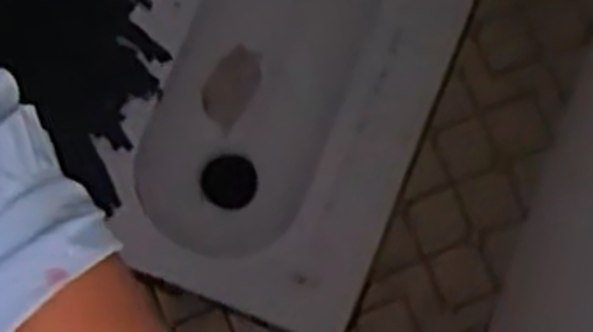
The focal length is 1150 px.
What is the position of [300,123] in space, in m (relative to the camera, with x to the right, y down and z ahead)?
(0.005, -0.055, 1.486)

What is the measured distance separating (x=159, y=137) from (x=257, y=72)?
0.504ft

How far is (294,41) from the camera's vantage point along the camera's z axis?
4.747 feet

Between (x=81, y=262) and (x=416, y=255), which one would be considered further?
(x=416, y=255)

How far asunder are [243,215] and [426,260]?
291 mm

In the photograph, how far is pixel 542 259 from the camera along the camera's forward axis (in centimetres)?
131.5

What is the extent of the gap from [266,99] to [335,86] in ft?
0.296

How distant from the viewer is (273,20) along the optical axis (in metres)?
1.436

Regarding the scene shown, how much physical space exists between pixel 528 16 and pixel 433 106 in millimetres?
168

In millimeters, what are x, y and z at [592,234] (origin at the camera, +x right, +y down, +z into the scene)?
(336, 78, 1309)

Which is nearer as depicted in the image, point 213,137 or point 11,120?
point 11,120

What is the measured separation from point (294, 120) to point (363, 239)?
0.752ft

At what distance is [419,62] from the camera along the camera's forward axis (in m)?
1.381

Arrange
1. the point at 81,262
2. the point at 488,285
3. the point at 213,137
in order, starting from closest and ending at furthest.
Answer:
the point at 81,262 → the point at 488,285 → the point at 213,137

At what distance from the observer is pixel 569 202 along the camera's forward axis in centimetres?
132.6

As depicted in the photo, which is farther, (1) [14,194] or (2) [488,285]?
(2) [488,285]

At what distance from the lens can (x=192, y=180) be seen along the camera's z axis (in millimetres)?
1505

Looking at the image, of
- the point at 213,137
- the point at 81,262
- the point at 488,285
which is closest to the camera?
the point at 81,262

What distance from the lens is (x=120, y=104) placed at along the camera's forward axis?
4.434ft

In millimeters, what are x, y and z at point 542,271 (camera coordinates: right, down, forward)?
(280, 120, 1312)

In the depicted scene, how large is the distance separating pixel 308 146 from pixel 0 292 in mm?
1117

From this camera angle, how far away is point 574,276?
1.303m

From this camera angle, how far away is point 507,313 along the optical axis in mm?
1304
